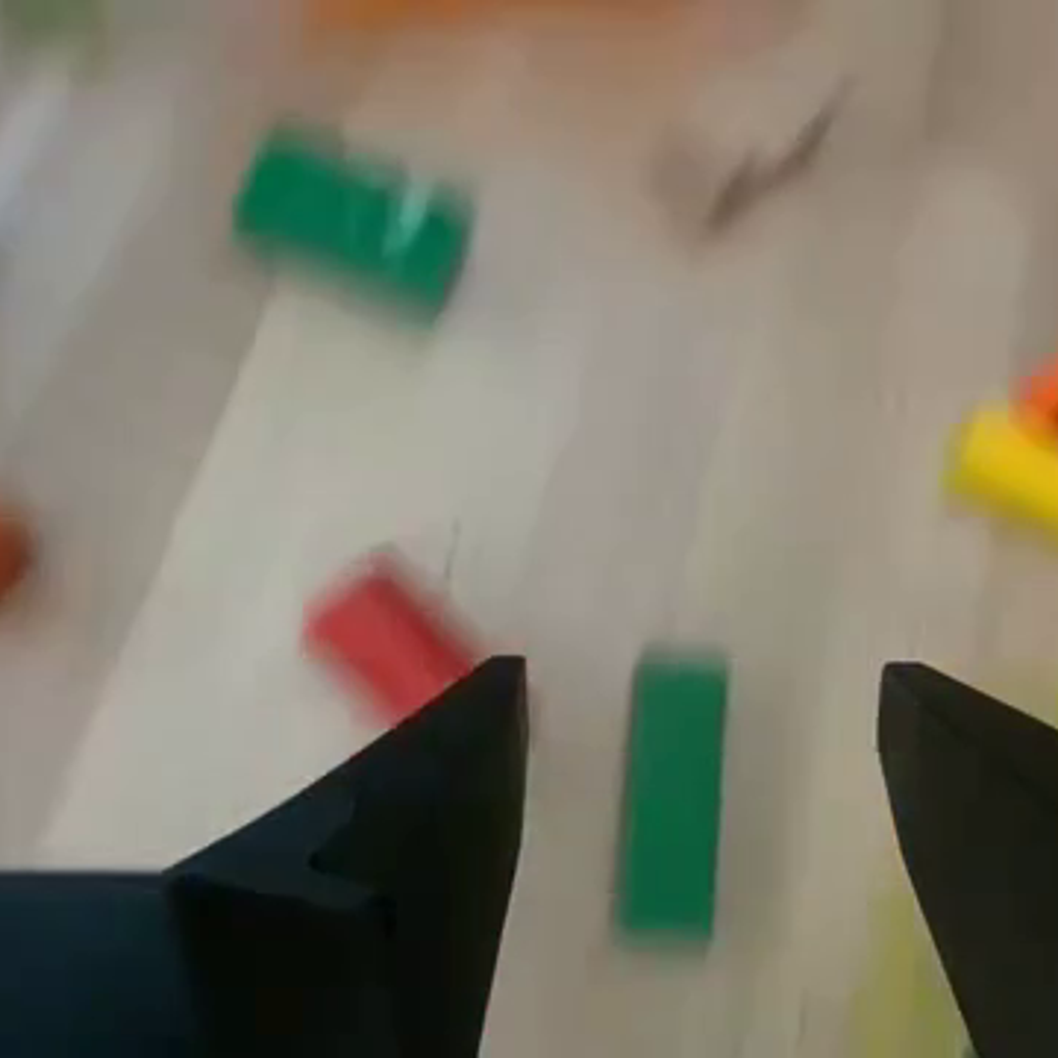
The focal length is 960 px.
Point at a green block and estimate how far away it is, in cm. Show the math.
Location: (671, 794)
Edge pixels: (624, 793), (721, 800)
Apparent size = √((721 − 624)² + (800 − 793)²) = 97 px
Actual size ≈ 2.6 cm
Distance from the camera = focal length × actual size / apparent size = 960 × 2.6 / 97 = 25.7 cm
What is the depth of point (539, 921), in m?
0.250
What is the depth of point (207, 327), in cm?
27.8
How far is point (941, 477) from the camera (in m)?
0.308
